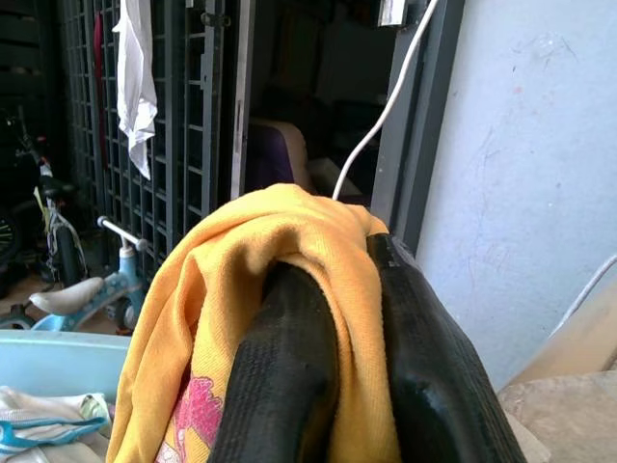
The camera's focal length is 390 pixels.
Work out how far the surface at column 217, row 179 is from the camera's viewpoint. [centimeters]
From where the picture was taken, the surface at column 217, row 179 is about 120 cm away.
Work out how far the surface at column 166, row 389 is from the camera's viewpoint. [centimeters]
From where the picture was taken, the surface at column 166, row 389 is about 10 cm away.
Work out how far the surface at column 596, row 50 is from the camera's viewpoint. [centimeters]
From where the picture was taken, the surface at column 596, row 50 is about 51 cm away.
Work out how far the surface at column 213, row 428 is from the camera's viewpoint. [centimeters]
From where the picture was taken, the surface at column 213, row 428 is about 8 cm away.
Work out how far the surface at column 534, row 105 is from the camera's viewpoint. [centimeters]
From where the picture was taken, the surface at column 534, row 105 is about 57 cm away.
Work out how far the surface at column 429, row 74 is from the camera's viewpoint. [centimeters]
From where the picture was taken, the surface at column 429, row 74 is about 62 cm away.
